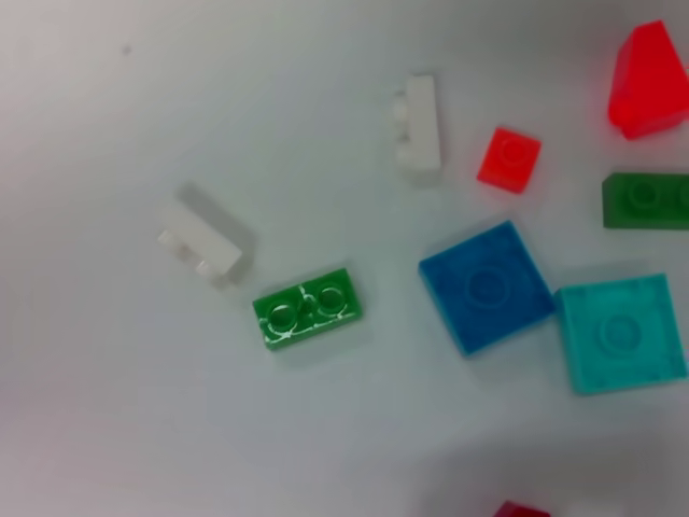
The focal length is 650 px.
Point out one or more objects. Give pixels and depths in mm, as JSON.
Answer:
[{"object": "blue block", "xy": [487, 284], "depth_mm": 201}, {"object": "green block", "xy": [307, 308], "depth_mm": 200}, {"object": "cyan block", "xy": [621, 333], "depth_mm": 198}]

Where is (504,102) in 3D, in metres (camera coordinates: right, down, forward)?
(0.053, -0.055, 0.225)

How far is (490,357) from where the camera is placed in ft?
0.675

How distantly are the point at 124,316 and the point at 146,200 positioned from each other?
0.039 meters

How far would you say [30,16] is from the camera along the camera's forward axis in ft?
0.774

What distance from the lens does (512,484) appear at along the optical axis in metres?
0.197

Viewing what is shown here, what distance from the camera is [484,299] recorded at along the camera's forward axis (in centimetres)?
20.0

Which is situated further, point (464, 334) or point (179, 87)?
point (179, 87)

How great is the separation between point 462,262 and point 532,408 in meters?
0.050

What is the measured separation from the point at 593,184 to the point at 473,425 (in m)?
0.089

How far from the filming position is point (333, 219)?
0.712ft

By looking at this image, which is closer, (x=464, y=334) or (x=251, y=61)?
(x=464, y=334)

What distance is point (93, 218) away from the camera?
21.9cm

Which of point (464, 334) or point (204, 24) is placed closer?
point (464, 334)

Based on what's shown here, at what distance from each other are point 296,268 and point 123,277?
0.056m

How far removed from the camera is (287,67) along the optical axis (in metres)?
0.230

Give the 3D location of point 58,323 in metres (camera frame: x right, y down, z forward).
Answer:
(-0.093, 0.020, 0.210)

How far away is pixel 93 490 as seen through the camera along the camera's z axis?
0.198 m
